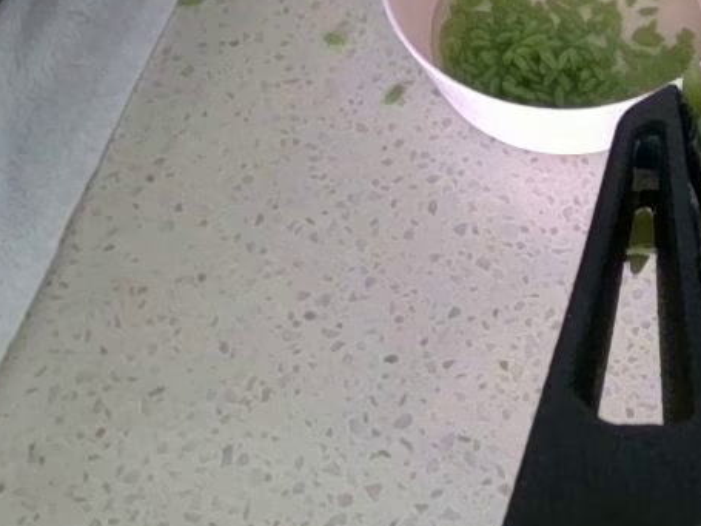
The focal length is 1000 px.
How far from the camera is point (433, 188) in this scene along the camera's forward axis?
1.076 ft

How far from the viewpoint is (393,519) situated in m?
0.301

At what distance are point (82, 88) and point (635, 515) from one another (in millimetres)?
341

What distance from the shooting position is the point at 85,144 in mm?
374

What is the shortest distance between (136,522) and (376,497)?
0.071 m

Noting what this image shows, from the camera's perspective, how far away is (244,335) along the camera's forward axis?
1.099 feet

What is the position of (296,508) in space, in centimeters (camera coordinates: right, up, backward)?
(-1.4, -7.1, -31.0)

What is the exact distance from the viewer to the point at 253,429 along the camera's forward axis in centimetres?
32.2

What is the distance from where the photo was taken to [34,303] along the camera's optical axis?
35.9 centimetres

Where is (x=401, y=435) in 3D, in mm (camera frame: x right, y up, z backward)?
(16, -51, -310)

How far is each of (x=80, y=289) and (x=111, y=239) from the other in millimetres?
18

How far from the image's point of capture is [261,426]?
12.68 inches

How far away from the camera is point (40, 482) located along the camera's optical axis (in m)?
0.335

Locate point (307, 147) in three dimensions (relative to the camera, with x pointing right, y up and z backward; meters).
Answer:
(-0.013, 0.040, -0.348)

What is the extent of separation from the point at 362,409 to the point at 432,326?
33 mm

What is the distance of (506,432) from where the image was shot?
30.2 cm

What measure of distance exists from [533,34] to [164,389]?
6.49 inches

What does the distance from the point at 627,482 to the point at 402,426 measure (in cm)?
24.0
